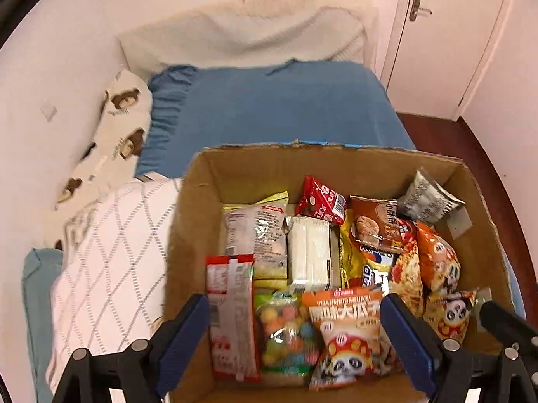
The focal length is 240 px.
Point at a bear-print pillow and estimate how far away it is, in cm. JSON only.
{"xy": [117, 132], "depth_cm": 81.0}
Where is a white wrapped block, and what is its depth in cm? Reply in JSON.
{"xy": [309, 252], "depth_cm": 26.4}
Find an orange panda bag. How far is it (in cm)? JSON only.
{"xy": [346, 338], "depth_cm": 21.0}
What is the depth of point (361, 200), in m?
0.299
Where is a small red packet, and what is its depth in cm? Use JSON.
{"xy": [321, 200], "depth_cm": 27.7}
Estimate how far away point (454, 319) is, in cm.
21.1
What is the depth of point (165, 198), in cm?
31.5
